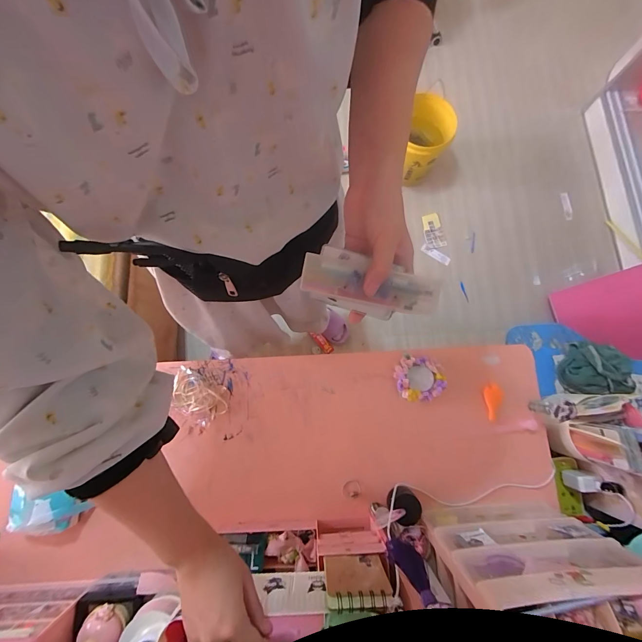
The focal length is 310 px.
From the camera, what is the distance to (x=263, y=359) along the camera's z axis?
590mm

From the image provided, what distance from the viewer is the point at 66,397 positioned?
9.50 inches

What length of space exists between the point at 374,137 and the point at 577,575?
1.701ft

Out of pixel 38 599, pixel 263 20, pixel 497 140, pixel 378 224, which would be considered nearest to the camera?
pixel 263 20

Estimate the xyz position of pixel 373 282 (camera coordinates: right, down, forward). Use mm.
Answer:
(51, -37, 299)

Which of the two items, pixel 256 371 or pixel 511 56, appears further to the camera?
pixel 511 56

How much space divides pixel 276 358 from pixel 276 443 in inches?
6.21

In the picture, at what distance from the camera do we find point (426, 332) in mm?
1332

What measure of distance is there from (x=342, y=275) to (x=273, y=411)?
362 mm

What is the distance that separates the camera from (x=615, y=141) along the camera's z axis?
1.422m

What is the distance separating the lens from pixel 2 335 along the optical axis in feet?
0.619

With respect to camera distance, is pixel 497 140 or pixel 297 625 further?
pixel 497 140

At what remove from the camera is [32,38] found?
5.69 inches

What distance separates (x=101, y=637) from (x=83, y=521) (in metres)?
0.176

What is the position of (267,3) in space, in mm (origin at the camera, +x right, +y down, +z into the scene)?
(-32, -187, 183)

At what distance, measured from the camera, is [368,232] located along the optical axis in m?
0.297

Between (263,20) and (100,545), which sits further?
(100,545)

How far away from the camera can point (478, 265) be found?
1.425 metres

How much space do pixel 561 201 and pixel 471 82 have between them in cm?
77.6

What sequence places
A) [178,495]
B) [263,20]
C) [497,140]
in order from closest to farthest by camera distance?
[263,20] → [178,495] → [497,140]

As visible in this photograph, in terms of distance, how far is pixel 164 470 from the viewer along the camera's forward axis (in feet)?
1.078

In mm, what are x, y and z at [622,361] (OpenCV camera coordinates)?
(619, 83, 637)

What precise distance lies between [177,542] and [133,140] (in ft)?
1.202
